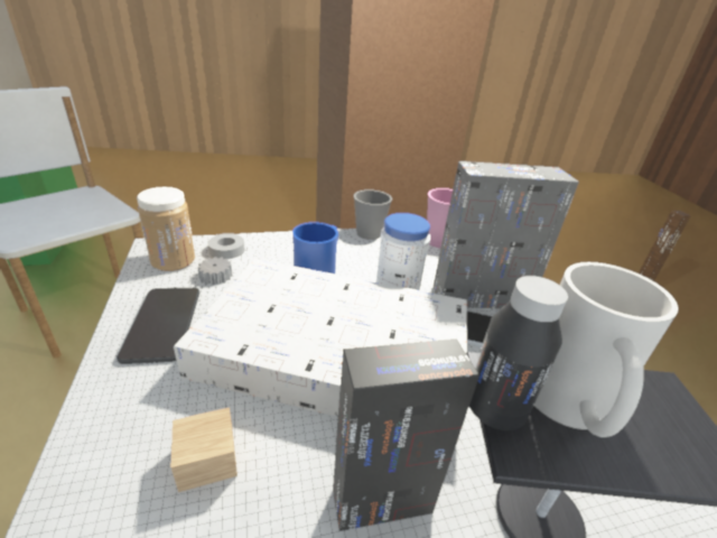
spatial distance the spot at pixel <577, 434> to the block seen at <203, 450>: 31.2 cm
closer one (the box seen at <306, 332>, the block seen at <203, 450>): the block
the mug seen at <315, 251> distance to camera: 62.4 cm
direct distance the spot at pixel <493, 373>–the mug seen at <315, 251>: 40.3 cm
the spot at pixel <347, 52> to the spot at pixel <608, 386> depth separation: 120.4 cm
the spot at pixel <493, 373> z distance from camera: 26.6 cm
farther from lens, the spot at pixel <577, 434> or the spot at pixel <690, 344>: the spot at pixel <690, 344>
spatial distance the spot at pixel <487, 353> to the box seen at <306, 332>: 27.1 cm
